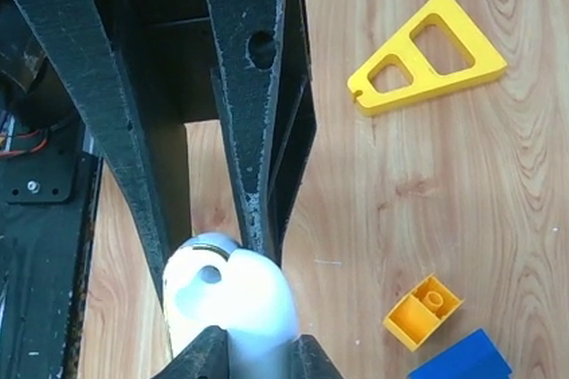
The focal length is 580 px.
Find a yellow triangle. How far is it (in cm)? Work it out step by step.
Pixel: (443, 14)
Opposite edges: (373, 115), (476, 27)
Apparent size = √((476 − 373)² + (115 − 27)²) = 135 px
Real size ≈ 11.9 cm
Depth = focal length × real size ÷ apparent size = 580 × 11.9 ÷ 135 = 51.1 cm
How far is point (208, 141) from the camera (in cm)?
53.0
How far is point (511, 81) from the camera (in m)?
0.50
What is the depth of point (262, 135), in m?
0.15
